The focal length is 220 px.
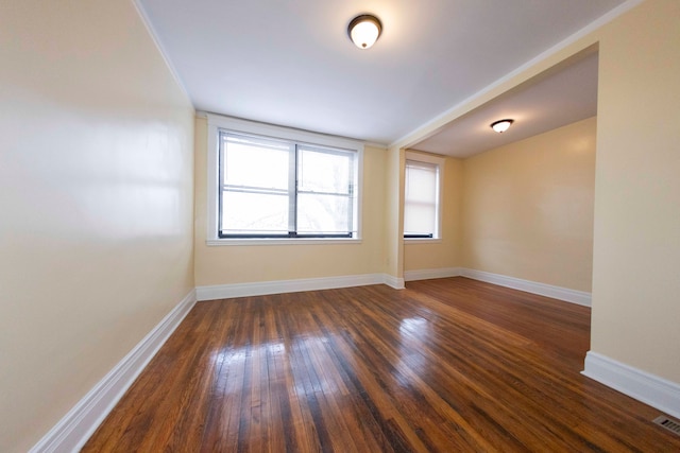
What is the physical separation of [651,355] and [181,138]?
13.8 feet

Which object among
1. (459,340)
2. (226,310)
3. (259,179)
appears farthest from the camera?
(259,179)

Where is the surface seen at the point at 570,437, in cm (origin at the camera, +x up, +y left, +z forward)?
(-107, -117, 109)

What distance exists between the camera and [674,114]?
126 centimetres

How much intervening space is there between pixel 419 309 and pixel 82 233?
3068 millimetres

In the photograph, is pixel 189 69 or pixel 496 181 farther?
pixel 496 181

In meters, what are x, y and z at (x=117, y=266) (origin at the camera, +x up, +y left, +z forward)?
(-0.25, 1.37, 1.32)

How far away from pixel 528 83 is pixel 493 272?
3.34 meters

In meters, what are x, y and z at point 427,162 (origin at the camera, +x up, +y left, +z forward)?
(1.33, -1.83, 4.49)

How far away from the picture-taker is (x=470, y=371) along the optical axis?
1.60 metres

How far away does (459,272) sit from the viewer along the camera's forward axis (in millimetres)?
4789

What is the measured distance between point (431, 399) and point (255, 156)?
344 cm

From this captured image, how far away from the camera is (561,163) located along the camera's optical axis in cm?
324

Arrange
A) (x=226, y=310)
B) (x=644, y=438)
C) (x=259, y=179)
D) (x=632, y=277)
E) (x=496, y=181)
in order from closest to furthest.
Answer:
(x=644, y=438) → (x=632, y=277) → (x=226, y=310) → (x=259, y=179) → (x=496, y=181)

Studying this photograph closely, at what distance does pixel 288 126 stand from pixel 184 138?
1411mm

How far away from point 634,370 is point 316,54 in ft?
10.8

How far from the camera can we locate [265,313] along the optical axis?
8.53 ft

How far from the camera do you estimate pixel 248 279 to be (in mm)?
3213

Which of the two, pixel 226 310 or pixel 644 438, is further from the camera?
pixel 226 310

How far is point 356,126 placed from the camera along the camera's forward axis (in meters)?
3.29

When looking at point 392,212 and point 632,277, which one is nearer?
point 632,277

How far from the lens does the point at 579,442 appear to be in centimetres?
107

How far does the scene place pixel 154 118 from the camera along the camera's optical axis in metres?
1.76
